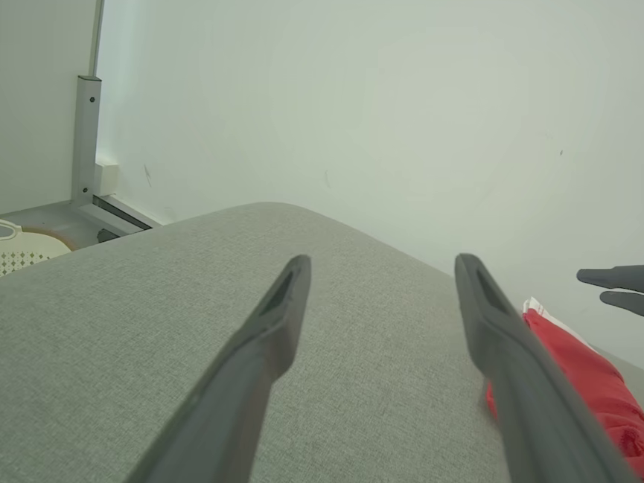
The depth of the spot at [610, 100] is 21.3 inches.
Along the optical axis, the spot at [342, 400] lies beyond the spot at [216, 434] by 8.5 inches.
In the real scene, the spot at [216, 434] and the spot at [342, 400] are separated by 9.3 inches, point to point.
